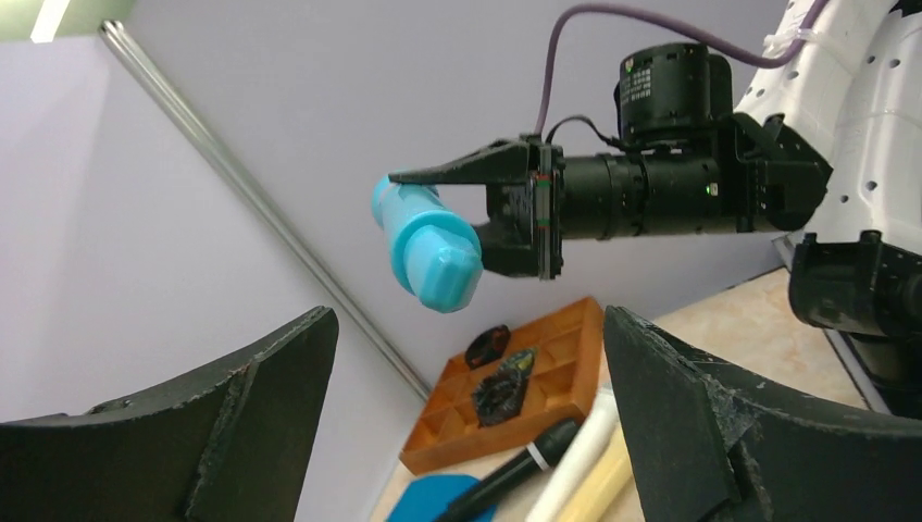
<question>If I wanted my jaws lined up with the light blue microphone seen at [433, 244], how far would I slide sideways?</question>
<answer>From here, 11 millimetres left.</answer>
<question>Along the approach direction, how far is the light blue microphone seen at [433, 244] past the fingertips?</question>
<answer>Close to 14 millimetres.</answer>
